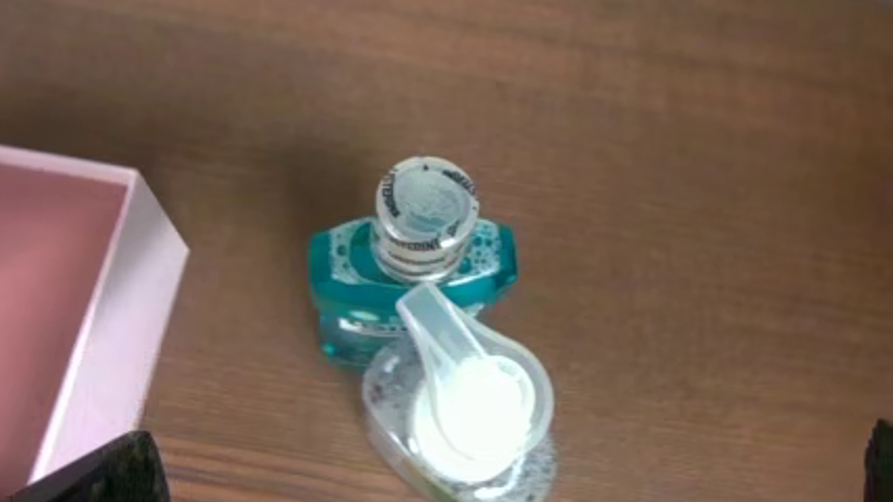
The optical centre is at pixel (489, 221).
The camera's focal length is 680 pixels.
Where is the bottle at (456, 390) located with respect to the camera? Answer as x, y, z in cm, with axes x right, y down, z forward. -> (-0.9, 4.8, 19.3)
